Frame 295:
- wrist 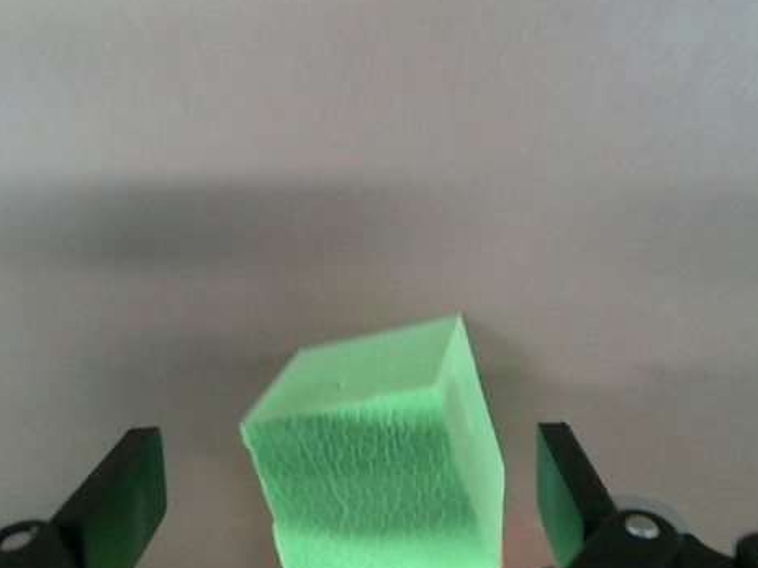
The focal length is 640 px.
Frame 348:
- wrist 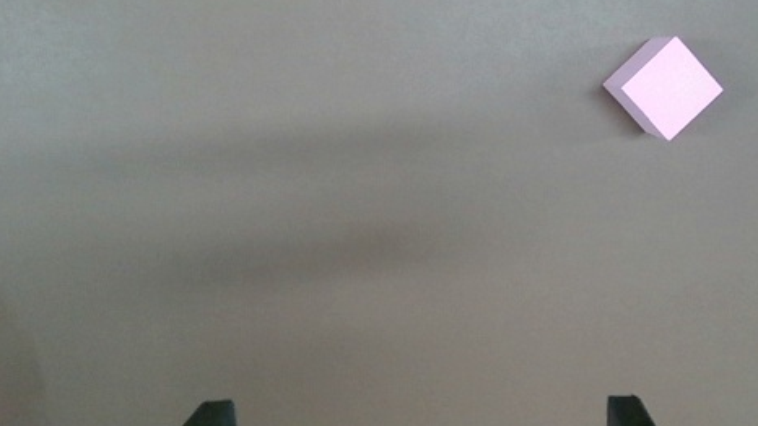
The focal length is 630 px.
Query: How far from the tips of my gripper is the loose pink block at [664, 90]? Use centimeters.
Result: About 39.8 centimeters
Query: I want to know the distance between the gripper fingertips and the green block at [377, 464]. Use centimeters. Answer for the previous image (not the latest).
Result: About 1.2 centimeters
